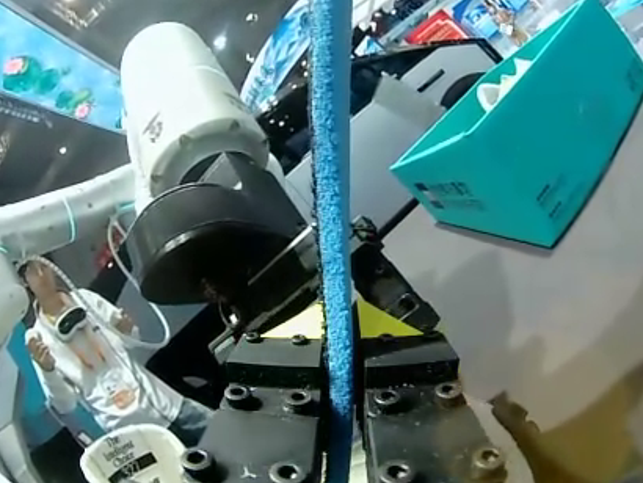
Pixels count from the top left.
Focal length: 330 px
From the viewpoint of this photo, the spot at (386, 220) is 2.62 m away.
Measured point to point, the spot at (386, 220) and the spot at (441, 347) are 2.59 m apart.
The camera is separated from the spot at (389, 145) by 2.48 m.
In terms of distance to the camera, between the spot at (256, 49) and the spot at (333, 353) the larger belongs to the spot at (256, 49).
